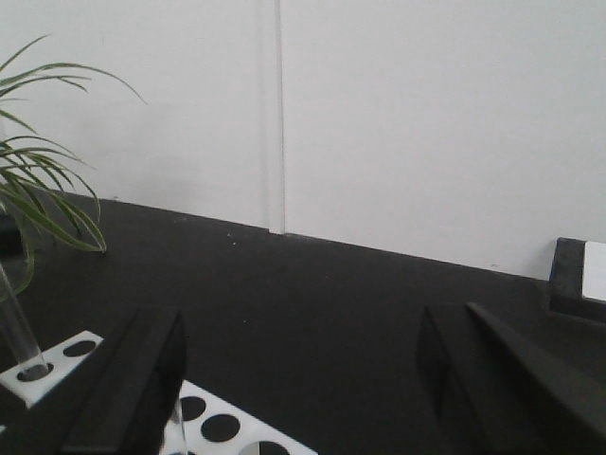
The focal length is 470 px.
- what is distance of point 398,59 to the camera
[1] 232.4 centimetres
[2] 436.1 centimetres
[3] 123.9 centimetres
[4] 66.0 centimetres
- [4] 66.0 centimetres
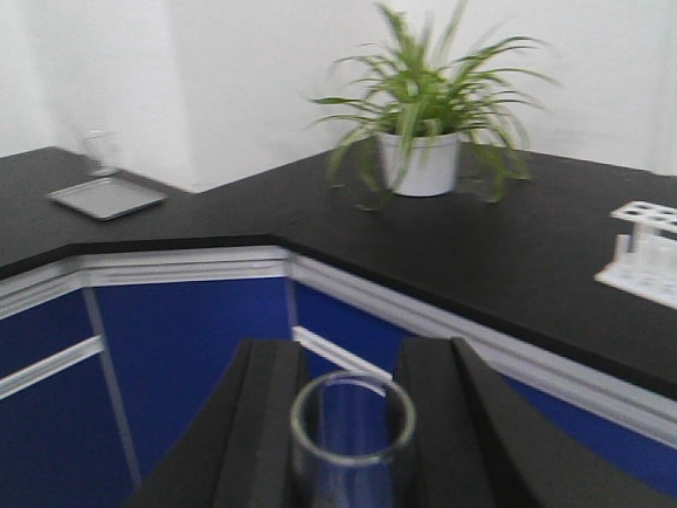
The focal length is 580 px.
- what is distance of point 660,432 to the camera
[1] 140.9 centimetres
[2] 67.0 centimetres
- [2] 67.0 centimetres
